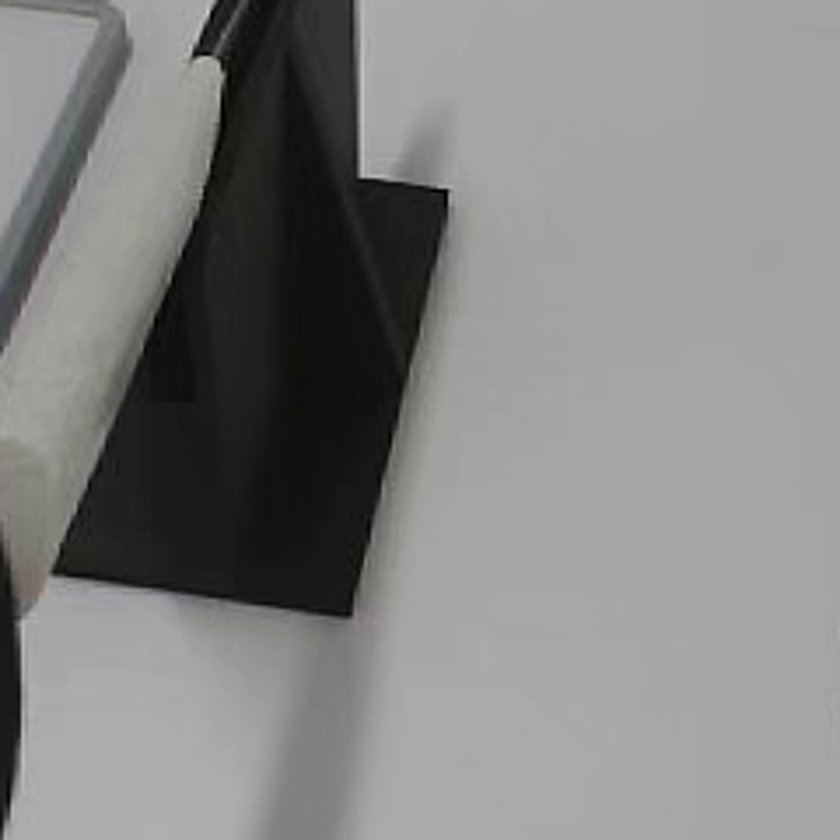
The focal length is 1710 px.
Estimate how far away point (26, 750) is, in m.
0.400
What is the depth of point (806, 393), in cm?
48.6
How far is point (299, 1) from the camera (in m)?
0.409
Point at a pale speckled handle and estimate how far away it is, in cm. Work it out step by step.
Position in the image: (103, 274)
Edges: (28, 299), (141, 345)
Size in the image = √((141 - 28)² + (345 - 299)²) = 122 px
Real size ≈ 2.1 cm
Distance from the camera = focal length × real size / size in the image = 1710 × 2.1 / 122 = 29.4 cm
